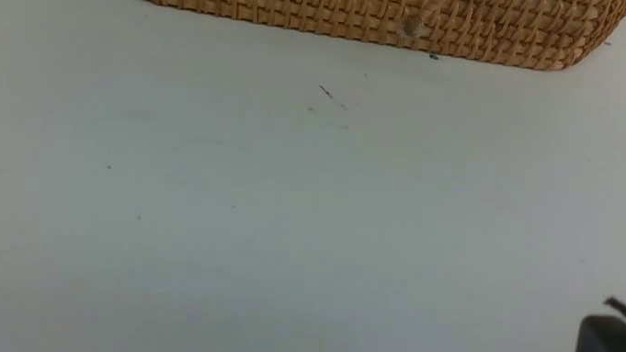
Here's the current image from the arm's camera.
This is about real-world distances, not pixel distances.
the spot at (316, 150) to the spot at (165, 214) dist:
6.6cm
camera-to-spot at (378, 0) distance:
32.2cm
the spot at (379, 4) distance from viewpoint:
32.3cm
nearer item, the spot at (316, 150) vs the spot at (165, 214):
the spot at (165, 214)
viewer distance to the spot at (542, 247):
29.8cm
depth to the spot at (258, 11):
32.0cm
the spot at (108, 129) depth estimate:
26.5cm
